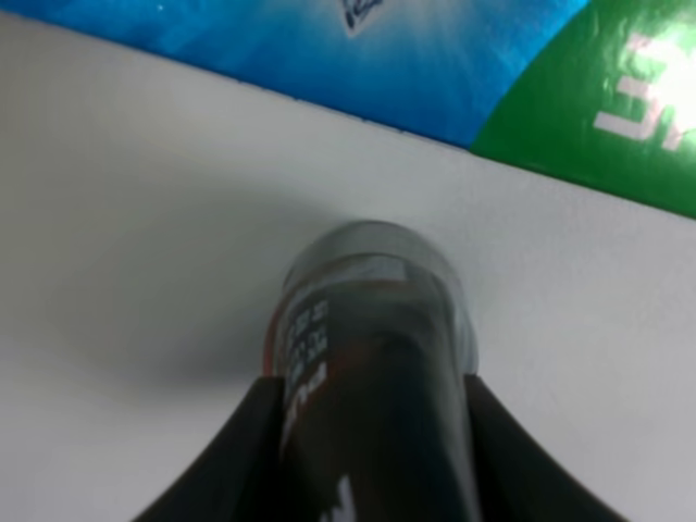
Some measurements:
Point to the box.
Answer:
(436, 53)
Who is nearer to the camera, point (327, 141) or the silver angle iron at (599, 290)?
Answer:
no silver angle iron in this image
